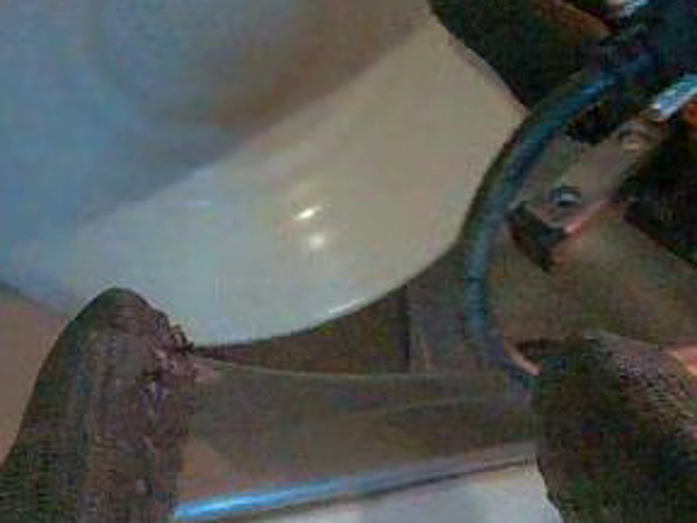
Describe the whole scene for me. A blurry close-up shows a large, glossy, pale rounded object filling the upper left, with light reflecting off it. Two dark, rough-textured fingers reach in from the lower corners, and a dark curved line runs down the right side near a bracket with a bolt. The background is mostly brownish and hard to make out.
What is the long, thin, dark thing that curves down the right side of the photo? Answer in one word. Cable
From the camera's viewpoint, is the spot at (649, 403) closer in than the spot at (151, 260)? Yes
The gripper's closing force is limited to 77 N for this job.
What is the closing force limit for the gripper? 77 N
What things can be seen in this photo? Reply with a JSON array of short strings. ["large glossy white rounded object", "dark curved cable", "two dark textured gripper fingers", "bracket with a bolt", "flat brownish surface"]
